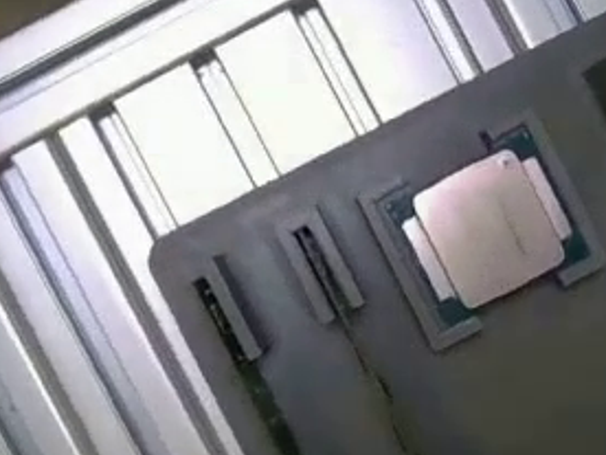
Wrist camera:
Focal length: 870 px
[request] Measure how far pixel 394,311 and the ram at pixel 328,271 are from each other.
[reply] The straight-line distance between pixel 394,311 and the ram at pixel 328,271 is 3.3 cm.
[request] Which of pixel 306,238 or pixel 93,45 is the shorter distance from the camera?
[reply] Checking pixel 306,238 against pixel 93,45, the one with less depth is pixel 306,238.
[request] Please report the distance between the lens and the ram at pixel 328,271.
[reply] Seen from the camera, the ram at pixel 328,271 lies at a depth of 27.2 cm.
[request] How far is pixel 536,361 from where the picture was taken?
[reply] Pixel 536,361 appears at a camera distance of 28.9 cm.
[request] Pixel 405,394 to the square silver processor chip at pixel 499,227, how far?
[reply] Taking depth into account, pixel 405,394 and the square silver processor chip at pixel 499,227 are 6.4 cm apart.
[request] If you measured straight from pixel 536,361 to pixel 93,45 with a ruler, what would you get?
[reply] distance from pixel 536,361 to pixel 93,45 is roughly 19.1 cm
[request] Given 40 cm, is the square silver processor chip at pixel 499,227 nearer the camera than that? True or false?
[reply] true
